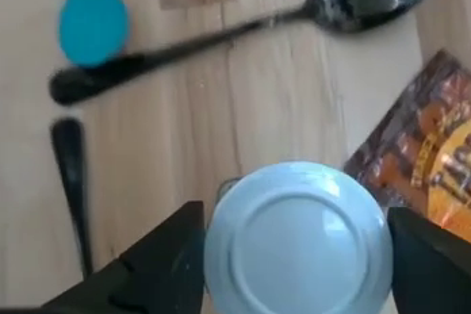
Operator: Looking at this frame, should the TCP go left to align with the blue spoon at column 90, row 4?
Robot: yes
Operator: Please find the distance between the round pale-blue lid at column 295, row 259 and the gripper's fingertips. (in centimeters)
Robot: around 1.3 cm
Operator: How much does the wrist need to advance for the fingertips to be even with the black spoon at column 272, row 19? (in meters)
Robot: around 0.142 m
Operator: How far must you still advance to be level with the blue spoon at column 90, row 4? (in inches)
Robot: around 5.6 in
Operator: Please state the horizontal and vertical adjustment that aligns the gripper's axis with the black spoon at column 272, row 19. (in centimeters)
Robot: 0.3 cm left; 4.0 cm up
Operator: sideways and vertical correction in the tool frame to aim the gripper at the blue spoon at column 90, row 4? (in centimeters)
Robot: 9.8 cm left; 4.7 cm up
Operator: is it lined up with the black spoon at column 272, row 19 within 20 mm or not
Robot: no
